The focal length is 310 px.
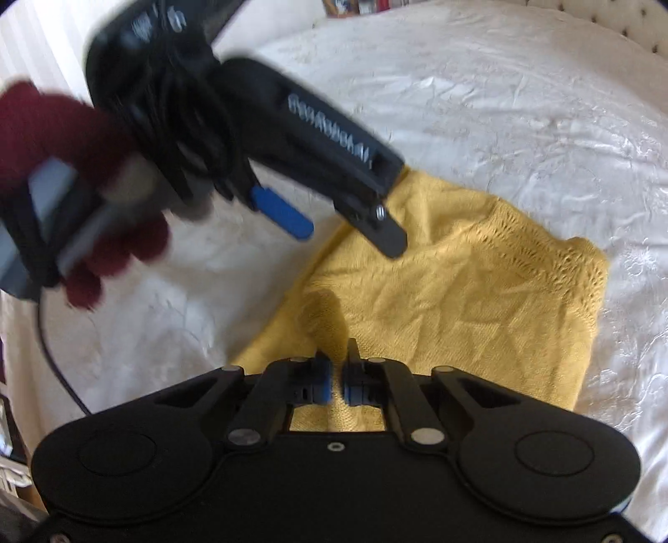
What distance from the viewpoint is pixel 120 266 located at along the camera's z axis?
113mm

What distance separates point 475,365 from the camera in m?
0.178

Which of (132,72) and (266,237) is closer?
(132,72)

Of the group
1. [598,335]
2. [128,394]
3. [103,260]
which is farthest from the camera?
[128,394]

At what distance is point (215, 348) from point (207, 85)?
181 millimetres

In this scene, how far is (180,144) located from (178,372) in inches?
6.82

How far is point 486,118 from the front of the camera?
13.60 inches

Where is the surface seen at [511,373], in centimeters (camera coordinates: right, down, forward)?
(11.1, 6.5, 16.9)

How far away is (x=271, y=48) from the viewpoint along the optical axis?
0.621 meters

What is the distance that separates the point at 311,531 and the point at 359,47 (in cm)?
80.0

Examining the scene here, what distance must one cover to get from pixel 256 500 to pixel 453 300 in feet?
0.635

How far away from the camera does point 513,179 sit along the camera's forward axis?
0.271 metres

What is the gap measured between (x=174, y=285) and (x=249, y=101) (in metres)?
0.211

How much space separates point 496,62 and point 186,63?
68.8cm

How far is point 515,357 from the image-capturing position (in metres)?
0.174

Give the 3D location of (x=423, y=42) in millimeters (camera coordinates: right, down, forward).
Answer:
(214, -570, 597)

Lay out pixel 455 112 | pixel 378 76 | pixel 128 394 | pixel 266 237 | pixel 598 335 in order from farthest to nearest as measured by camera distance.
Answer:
pixel 378 76 → pixel 455 112 → pixel 266 237 → pixel 128 394 → pixel 598 335

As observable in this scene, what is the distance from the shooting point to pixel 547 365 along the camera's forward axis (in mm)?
165

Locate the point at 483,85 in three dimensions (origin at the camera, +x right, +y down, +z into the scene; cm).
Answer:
(24.9, -31.6, 41.7)

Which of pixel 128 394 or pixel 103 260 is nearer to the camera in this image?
pixel 103 260

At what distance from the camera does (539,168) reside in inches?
10.86

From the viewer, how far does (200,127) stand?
0.100 m

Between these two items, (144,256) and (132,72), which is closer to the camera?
(132,72)
